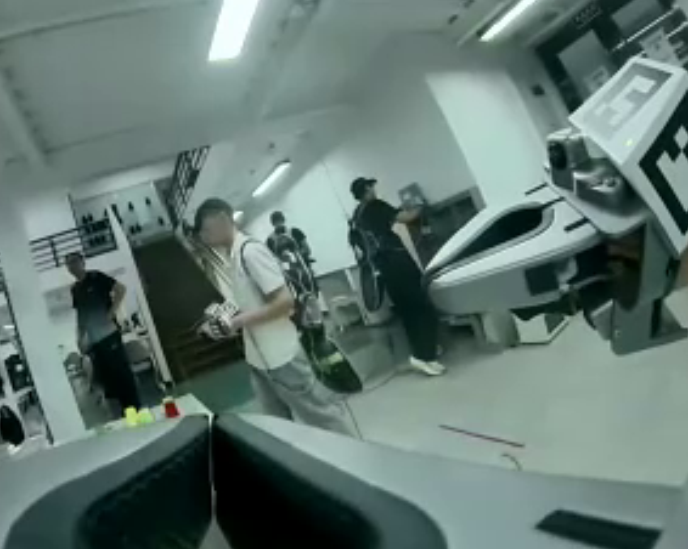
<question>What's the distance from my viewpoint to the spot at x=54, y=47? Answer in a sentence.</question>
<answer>The estimated depth of the spot at x=54, y=47 from the camera is 137.0 cm.</answer>
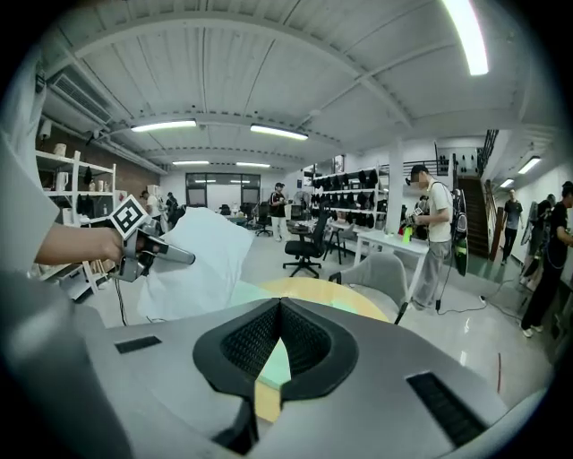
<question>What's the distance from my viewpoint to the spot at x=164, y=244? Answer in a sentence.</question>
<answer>The estimated depth of the spot at x=164, y=244 from the camera is 21.0 cm.</answer>
